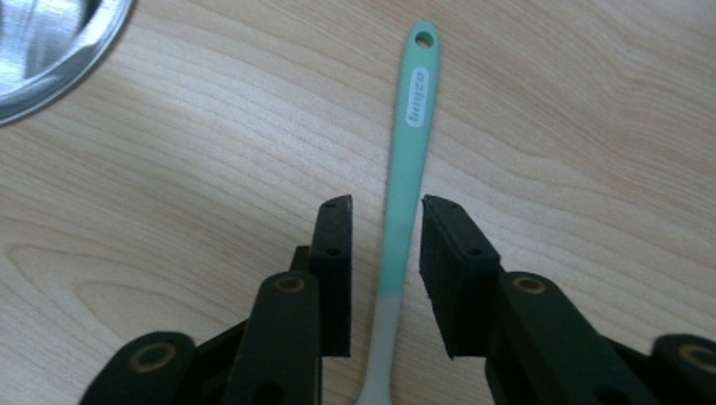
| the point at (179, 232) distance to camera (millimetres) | 140 |
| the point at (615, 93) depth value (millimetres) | 155 |
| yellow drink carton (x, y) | Not found. |
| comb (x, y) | Can't see any comb. |
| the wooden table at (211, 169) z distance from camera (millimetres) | 142 |
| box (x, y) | Not in the image. |
